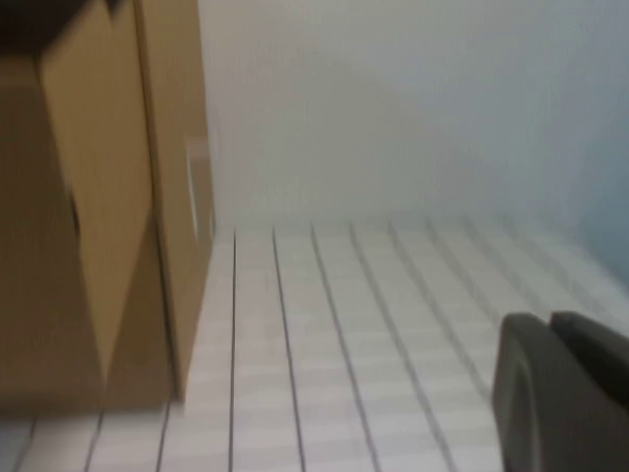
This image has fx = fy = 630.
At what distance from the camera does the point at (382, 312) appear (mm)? 603 millimeters or so.
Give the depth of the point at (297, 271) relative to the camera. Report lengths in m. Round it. The depth is 0.69 meters.
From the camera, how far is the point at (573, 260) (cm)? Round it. I'd estimate 70 centimeters.
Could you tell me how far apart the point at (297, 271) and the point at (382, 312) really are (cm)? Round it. Around 13 centimeters, point to point.
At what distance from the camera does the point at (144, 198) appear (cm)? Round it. 37 centimeters or so.
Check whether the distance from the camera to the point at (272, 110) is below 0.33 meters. no
